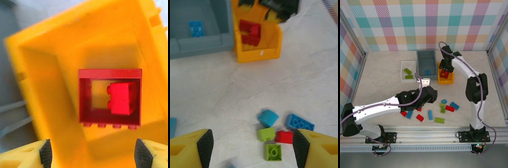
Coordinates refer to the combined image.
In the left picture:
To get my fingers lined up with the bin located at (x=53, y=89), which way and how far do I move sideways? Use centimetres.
left 3.9 centimetres
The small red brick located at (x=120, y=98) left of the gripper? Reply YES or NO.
NO
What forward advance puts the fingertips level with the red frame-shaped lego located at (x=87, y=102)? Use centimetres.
10.0 centimetres
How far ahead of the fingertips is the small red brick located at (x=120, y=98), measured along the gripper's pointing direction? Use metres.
0.076 metres
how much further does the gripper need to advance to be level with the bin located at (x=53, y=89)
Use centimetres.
8.4 centimetres
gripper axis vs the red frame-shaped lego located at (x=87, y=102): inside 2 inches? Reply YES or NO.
YES
